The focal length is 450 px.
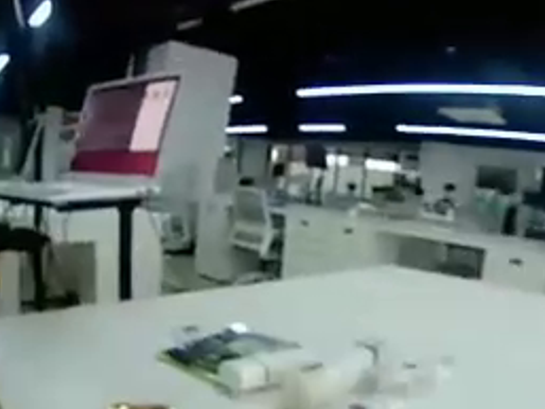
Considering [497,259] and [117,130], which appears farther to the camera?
[497,259]

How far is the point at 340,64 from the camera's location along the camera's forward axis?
17.168 ft

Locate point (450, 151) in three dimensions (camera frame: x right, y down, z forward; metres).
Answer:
(2.071, -0.663, 4.942)

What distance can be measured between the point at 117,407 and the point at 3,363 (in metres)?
0.177

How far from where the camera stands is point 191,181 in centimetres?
515.0

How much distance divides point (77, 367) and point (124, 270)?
1.971 feet

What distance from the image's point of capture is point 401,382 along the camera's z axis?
42.4cm

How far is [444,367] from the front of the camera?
0.454 metres

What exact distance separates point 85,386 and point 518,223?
17.941ft

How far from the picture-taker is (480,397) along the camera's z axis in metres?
0.415

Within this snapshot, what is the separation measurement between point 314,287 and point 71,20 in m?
0.873

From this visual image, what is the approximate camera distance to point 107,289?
220.3cm

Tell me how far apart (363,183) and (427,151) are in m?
0.854

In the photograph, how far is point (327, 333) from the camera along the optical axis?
0.632m

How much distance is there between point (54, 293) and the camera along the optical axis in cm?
212.4

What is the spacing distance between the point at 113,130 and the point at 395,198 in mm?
4426

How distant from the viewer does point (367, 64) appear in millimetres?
5054

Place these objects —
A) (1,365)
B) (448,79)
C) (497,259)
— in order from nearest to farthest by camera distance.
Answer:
(1,365)
(497,259)
(448,79)

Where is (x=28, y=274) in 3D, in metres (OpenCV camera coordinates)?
(-1.116, 0.271, 1.776)

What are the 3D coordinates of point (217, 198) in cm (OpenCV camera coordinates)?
(-51.6, -6.5, 413.7)

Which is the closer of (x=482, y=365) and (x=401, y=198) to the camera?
(x=482, y=365)

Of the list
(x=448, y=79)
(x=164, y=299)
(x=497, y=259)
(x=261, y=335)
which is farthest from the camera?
(x=448, y=79)

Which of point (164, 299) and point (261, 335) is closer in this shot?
point (261, 335)
